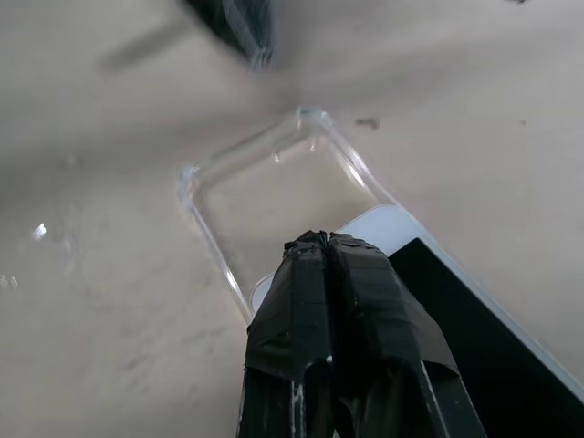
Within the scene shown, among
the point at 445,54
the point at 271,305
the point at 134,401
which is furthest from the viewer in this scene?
the point at 445,54

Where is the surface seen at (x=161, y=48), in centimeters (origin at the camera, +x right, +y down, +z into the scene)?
(-5.4, -7.3, 15.3)

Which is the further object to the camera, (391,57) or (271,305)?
(391,57)

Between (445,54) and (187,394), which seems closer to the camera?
(187,394)

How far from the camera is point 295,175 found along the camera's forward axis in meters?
0.128

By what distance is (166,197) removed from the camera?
126 mm

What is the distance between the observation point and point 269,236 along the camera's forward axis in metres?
0.119

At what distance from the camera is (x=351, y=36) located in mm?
151

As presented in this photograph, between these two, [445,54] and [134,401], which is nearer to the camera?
[134,401]

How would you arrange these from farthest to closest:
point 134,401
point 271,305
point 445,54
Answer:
point 445,54 → point 134,401 → point 271,305

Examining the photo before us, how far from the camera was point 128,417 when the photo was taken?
9.6 centimetres

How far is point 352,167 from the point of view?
0.127 metres

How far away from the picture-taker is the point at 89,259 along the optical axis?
0.386 feet

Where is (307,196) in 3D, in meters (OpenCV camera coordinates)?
(0.007, -0.007, 0.124)

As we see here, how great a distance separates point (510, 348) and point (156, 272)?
0.104 metres

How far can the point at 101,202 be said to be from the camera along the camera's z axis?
126 mm

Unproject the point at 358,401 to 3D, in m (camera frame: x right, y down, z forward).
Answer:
(0.012, 0.031, 0.060)

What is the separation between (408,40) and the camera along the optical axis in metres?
0.149

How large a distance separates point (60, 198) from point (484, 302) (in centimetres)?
14.3

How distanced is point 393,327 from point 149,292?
80 mm
